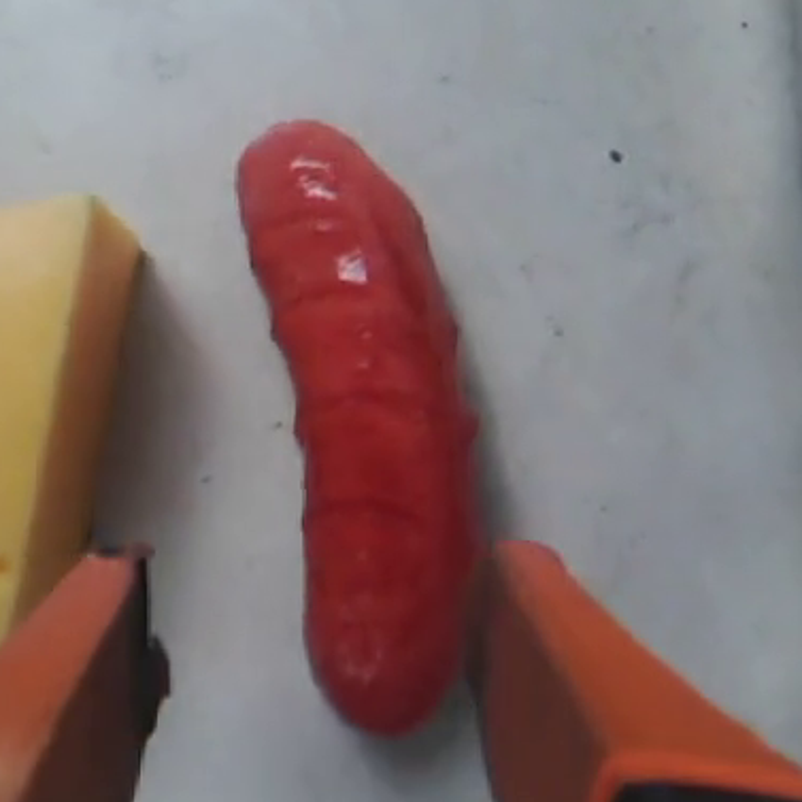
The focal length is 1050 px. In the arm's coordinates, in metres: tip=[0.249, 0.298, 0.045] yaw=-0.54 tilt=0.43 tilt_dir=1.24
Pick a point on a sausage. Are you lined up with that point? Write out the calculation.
Sausage: pixel (358, 452)
Spot straight below the gripper: (334, 577)
Offset right in the picture ≈ 0.003 m
Offset up in the picture ≈ 0.018 m
Picture right, in the arm's axes = (cos(yaw), sin(yaw)) = (cos(-0.54), sin(-0.54)) = (0.858, -0.514)
Picture up, in the arm's axes = (-sin(yaw), cos(yaw)) = (0.514, 0.858)
Move = offset right * picture right + offset up * picture up = 0.003 * (0.858, -0.514) + 0.018 * (0.514, 0.858) = (0.012, 0.014) m
Goal = tip + move = (0.249, 0.298) + (0.012, 0.014) = (0.261, 0.312) m
Distance to move = sqrt(0.012^2 + 0.014^2) = 0.018 m
Lined up (within 0.02 m)? 0.018 < 0.02, so yes
